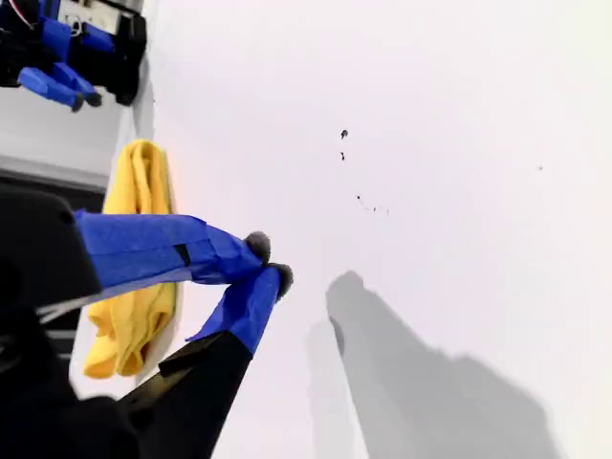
Which one is farther, camera-wise: the spot at pixel 402,92 or the spot at pixel 507,89?
Answer: The spot at pixel 402,92
Please estimate how far the spot at pixel 507,89 lies from the spot at pixel 584,68. Measure in centimeters.
Answer: 1.7 centimeters
Determine whether the spot at pixel 492,371 is located at a distance greater than 14 centimeters from the camera. True or false?
Answer: False
